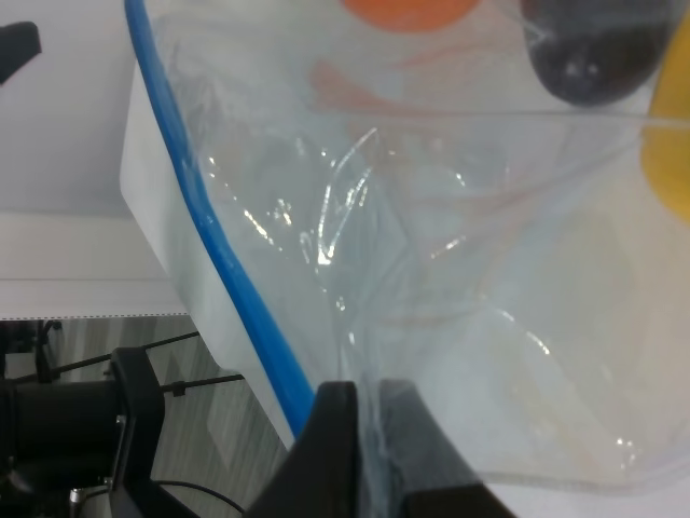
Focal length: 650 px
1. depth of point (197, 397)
About 237.5 centimeters.
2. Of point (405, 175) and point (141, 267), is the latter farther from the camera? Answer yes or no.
Yes.
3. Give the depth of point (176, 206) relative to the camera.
About 71.6 centimeters.
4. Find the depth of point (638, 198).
About 26.1 centimeters.
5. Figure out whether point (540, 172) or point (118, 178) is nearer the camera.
Point (540, 172).
